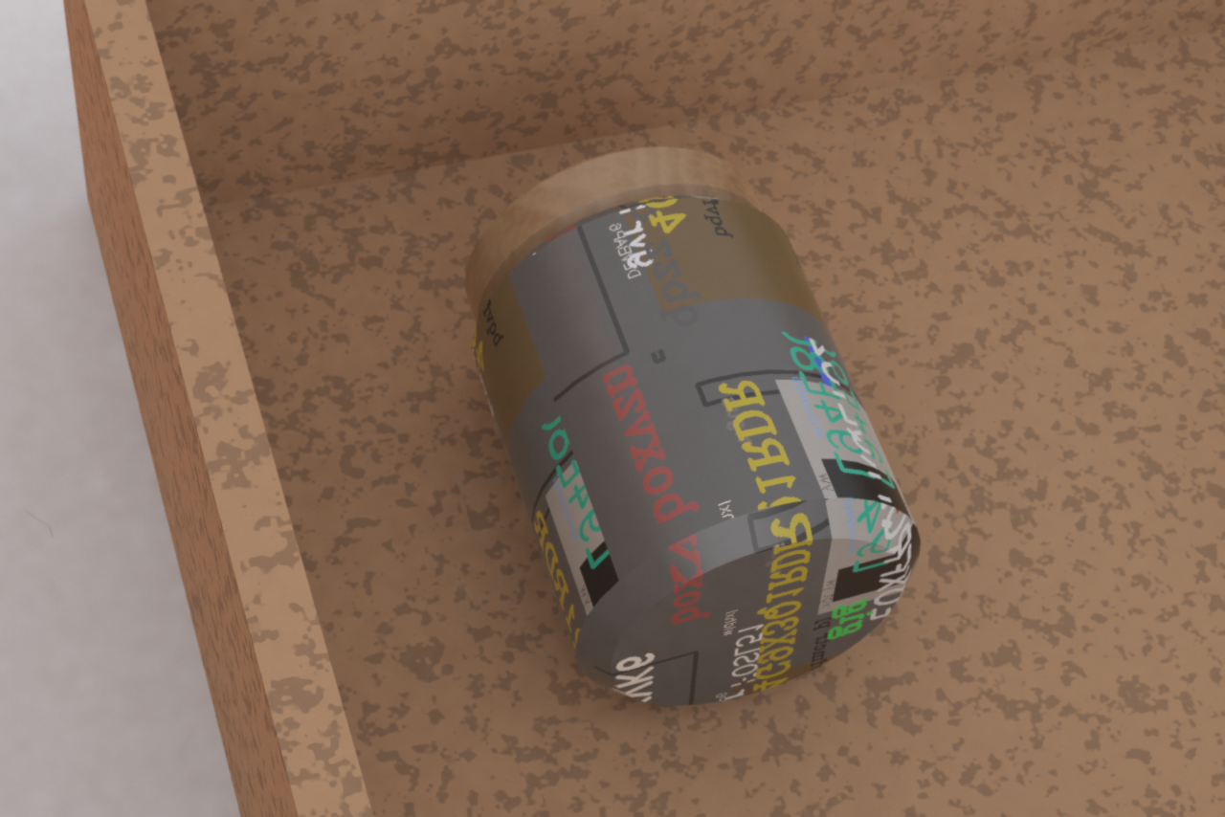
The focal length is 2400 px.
Q: please estimate depth for the jar located at 682,430
Report lengths in inches.
A: Roughly 19.6 inches.
Q: Estimate depth: the point at 174,802. Report lengths in inches.
A: Around 20.7 inches.
Q: What is the distance between the camera and the point at 253,319? Report lengths in inches.
A: It's roughly 23.6 inches from the lens.
